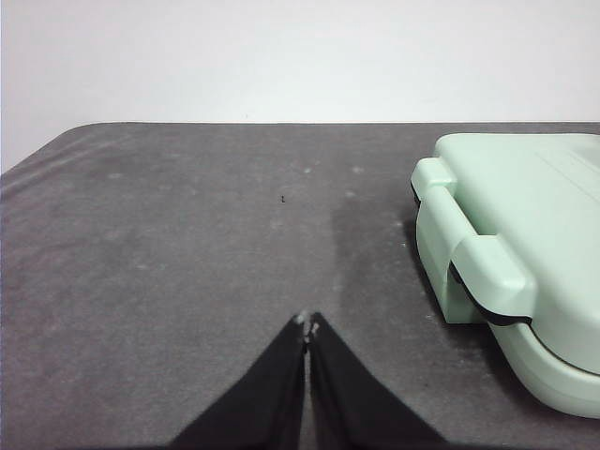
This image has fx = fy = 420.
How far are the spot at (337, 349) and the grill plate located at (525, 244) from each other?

18.0 cm

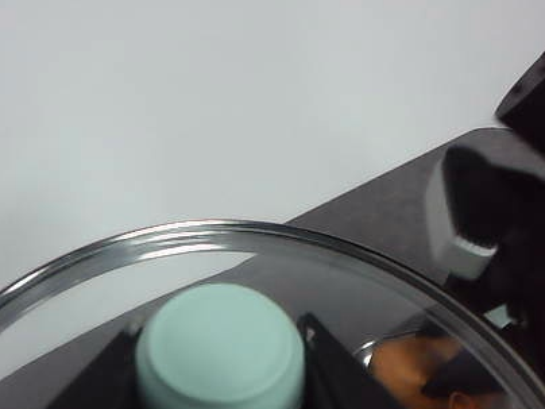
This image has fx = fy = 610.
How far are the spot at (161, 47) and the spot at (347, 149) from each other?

37.7 cm

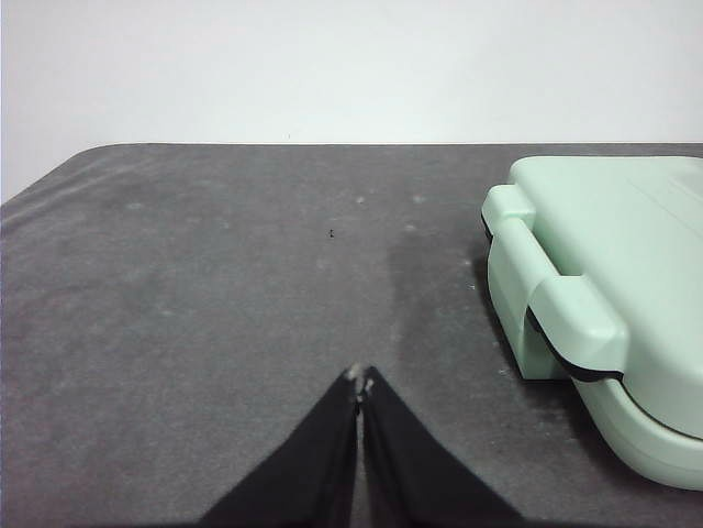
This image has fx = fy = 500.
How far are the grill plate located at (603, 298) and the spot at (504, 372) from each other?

9.2 cm

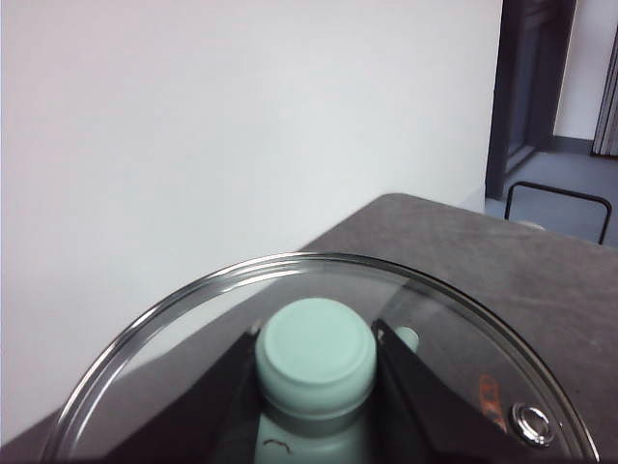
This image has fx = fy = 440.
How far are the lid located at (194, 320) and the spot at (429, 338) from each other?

8.6 cm

